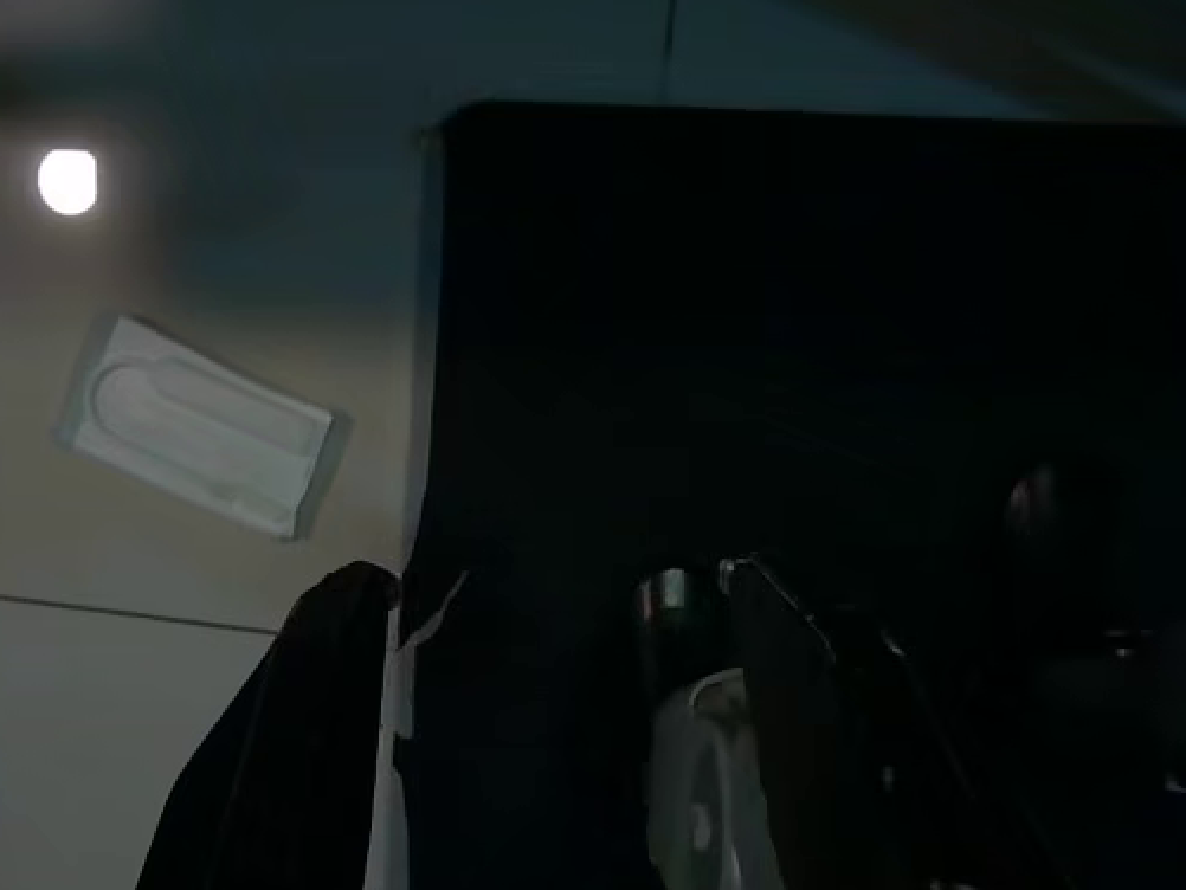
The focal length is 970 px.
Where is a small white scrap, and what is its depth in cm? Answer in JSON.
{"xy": [159, 413], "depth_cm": 69.2}
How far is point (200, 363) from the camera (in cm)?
68.5
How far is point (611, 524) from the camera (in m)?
0.67
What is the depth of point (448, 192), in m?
0.65
